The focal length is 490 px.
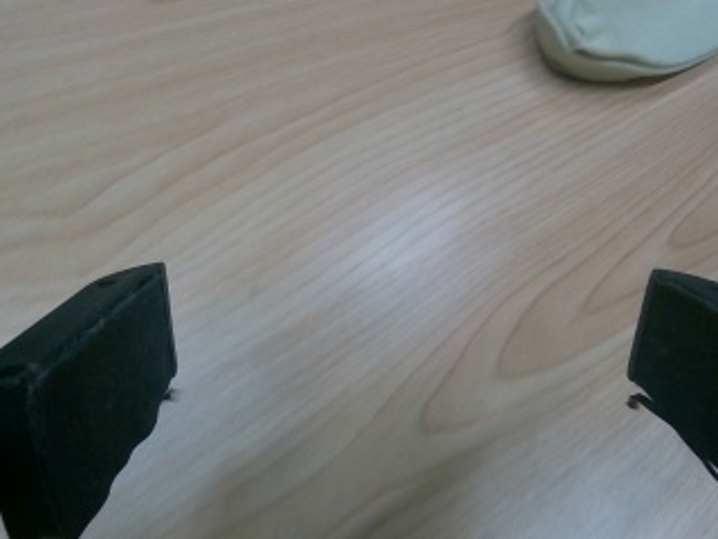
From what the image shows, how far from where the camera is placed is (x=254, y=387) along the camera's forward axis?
0.13 metres

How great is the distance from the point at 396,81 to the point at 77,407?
7.32 inches

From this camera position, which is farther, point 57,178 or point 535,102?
point 535,102

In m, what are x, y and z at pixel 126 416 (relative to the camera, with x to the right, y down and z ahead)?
(-0.036, 0.023, 0.075)

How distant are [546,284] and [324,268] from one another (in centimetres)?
7.2

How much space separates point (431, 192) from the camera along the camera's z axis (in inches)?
6.95

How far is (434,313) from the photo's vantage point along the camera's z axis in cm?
14.8

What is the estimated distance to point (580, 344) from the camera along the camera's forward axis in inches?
5.82

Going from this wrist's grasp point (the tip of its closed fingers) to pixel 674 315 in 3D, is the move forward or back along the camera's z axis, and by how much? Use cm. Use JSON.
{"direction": "back", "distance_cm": 3.3}

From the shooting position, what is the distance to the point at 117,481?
114 mm

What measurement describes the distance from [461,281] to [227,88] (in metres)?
0.12

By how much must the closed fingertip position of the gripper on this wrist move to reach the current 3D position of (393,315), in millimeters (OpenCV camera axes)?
(1, 6, 33)

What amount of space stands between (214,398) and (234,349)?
0.01m

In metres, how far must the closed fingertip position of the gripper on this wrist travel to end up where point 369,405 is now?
0.03

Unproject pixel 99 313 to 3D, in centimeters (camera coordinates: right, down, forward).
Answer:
(-3.7, 0.6, 7.0)

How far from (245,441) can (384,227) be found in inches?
3.17

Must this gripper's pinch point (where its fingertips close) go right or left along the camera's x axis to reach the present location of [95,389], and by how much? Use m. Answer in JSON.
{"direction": "left", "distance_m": 0.046}

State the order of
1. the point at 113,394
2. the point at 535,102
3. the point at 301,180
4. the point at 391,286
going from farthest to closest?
the point at 535,102, the point at 301,180, the point at 391,286, the point at 113,394

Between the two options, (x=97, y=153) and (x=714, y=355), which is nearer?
(x=714, y=355)

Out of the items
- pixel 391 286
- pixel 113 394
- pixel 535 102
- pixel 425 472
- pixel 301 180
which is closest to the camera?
pixel 113 394

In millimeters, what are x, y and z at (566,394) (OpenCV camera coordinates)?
(59, 35, 138)

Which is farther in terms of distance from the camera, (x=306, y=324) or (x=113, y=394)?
(x=306, y=324)

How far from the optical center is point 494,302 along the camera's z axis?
15.3 cm

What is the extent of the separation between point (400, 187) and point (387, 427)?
0.09 metres

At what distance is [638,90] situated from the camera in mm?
227

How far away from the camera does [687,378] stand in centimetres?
7.8

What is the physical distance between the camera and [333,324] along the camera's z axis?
143 millimetres
